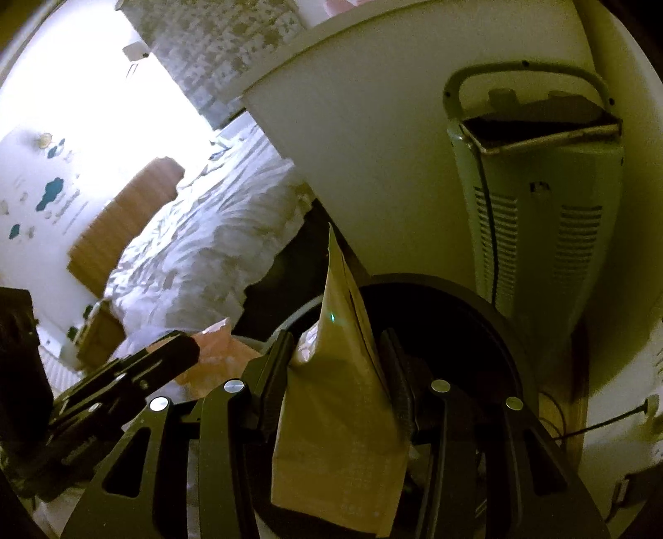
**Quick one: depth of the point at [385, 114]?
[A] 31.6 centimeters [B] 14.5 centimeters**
A

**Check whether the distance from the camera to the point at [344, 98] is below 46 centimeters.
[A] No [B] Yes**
B

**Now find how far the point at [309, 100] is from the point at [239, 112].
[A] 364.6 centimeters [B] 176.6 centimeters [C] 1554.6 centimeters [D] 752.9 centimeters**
B

